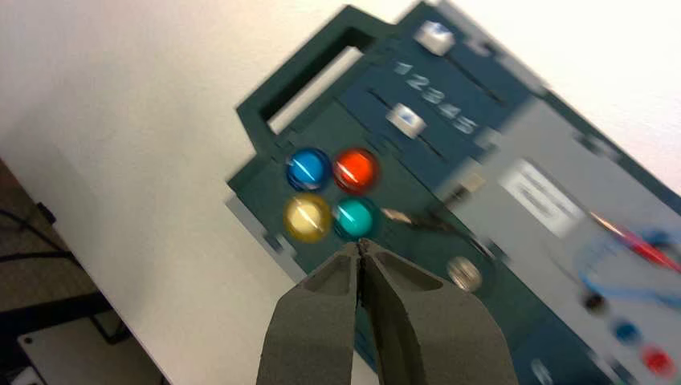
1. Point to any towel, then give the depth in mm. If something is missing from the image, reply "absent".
absent
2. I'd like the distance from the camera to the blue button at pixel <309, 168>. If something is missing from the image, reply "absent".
231 mm
